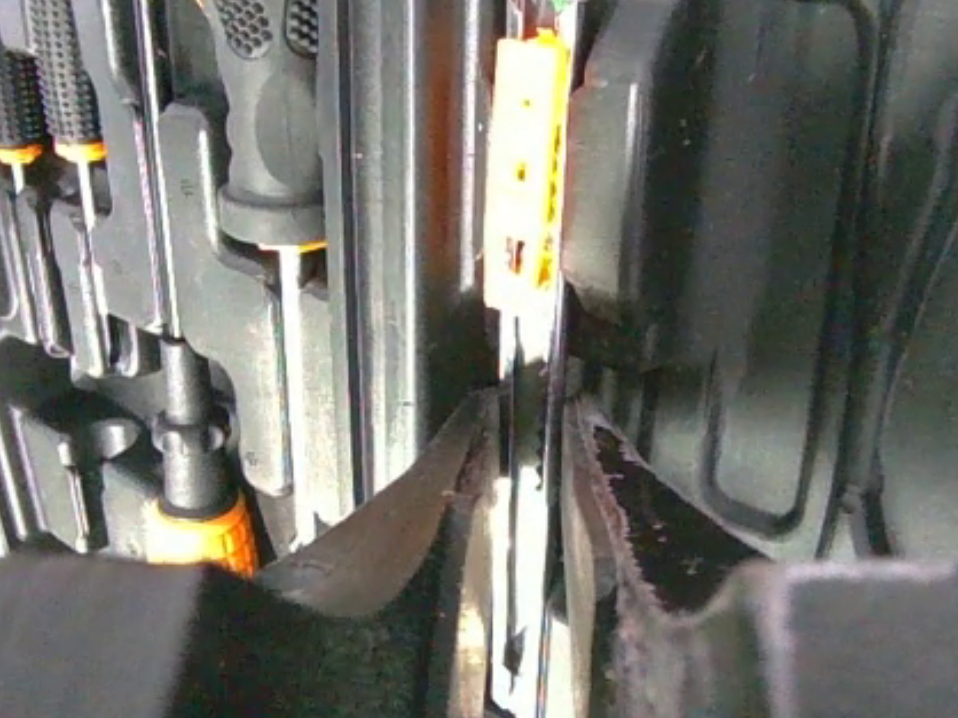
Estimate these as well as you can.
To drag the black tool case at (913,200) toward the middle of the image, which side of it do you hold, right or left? left
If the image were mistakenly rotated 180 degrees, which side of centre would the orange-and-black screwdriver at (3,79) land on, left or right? right
